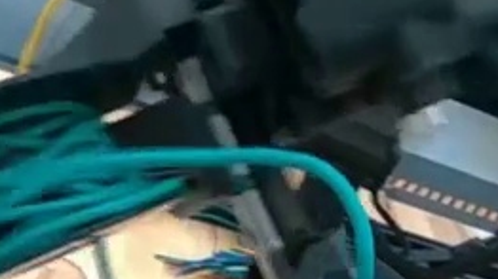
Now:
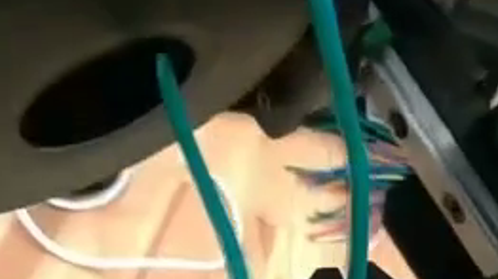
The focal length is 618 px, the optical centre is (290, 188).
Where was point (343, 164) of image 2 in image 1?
[213, 252]
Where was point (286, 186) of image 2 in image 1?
[152, 276]
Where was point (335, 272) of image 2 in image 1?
on the gripper
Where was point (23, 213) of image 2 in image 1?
out of view
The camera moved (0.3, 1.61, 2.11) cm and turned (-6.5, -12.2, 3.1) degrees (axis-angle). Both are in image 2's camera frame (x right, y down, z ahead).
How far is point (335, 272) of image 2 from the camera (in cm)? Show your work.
Same point in image 1: it moves with the camera, so can't triangulate
Depth ≈ 10.3 cm
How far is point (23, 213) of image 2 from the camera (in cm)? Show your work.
Same point in image 1: out of view, so can't triangulate
Depth ≈ 39.0 cm
